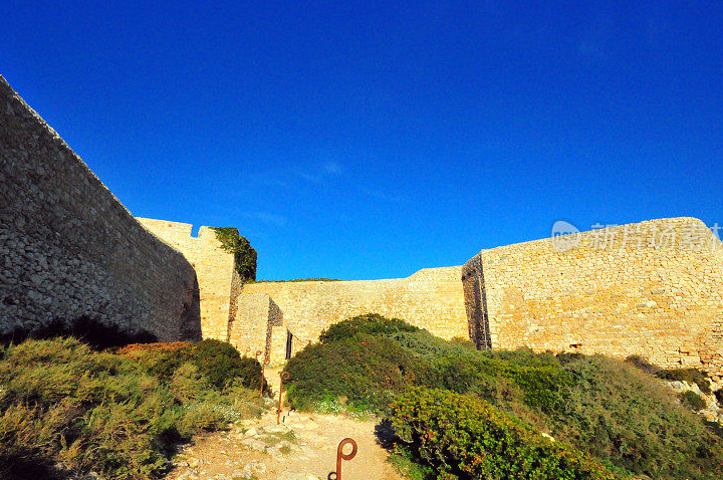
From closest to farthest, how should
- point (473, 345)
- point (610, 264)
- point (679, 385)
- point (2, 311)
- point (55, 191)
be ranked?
point (2, 311) → point (55, 191) → point (679, 385) → point (610, 264) → point (473, 345)

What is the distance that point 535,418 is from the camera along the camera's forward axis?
31.4ft

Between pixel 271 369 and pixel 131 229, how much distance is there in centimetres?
788

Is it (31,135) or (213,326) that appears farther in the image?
(213,326)

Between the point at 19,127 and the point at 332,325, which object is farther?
the point at 332,325

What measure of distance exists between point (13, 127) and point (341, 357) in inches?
385

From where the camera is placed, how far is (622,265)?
15880 millimetres

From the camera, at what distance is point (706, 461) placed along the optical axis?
8.60m

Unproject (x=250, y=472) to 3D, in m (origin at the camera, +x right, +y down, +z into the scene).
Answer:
(-1.75, 3.69, 5.75)

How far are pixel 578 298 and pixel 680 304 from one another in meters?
3.63

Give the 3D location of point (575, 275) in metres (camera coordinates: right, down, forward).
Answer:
(10.33, 1.73, 16.83)

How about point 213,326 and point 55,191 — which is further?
point 213,326

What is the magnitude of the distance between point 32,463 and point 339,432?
6182mm

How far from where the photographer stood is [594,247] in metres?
16.8

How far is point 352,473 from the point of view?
21.4ft

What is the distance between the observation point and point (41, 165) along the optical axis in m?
7.89

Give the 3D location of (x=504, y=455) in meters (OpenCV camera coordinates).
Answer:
(2.12, 3.19, 5.23)

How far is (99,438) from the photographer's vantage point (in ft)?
14.6

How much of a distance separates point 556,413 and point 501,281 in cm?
945

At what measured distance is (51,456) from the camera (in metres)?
3.92

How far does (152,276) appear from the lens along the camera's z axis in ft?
43.6

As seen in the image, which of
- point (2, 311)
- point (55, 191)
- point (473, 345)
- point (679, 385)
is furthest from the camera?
point (473, 345)

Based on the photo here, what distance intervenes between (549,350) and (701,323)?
5.73m
